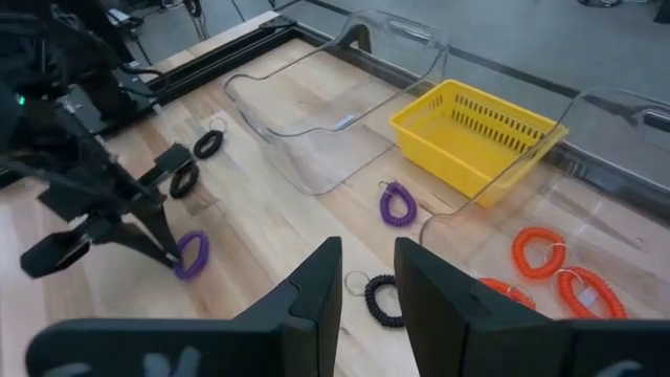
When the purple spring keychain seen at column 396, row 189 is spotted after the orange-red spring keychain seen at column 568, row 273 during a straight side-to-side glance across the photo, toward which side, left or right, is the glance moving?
Left.
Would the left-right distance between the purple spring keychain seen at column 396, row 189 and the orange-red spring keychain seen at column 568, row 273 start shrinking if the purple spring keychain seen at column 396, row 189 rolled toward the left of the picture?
No.
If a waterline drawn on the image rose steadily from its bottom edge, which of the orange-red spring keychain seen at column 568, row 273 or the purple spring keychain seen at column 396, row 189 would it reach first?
The orange-red spring keychain.
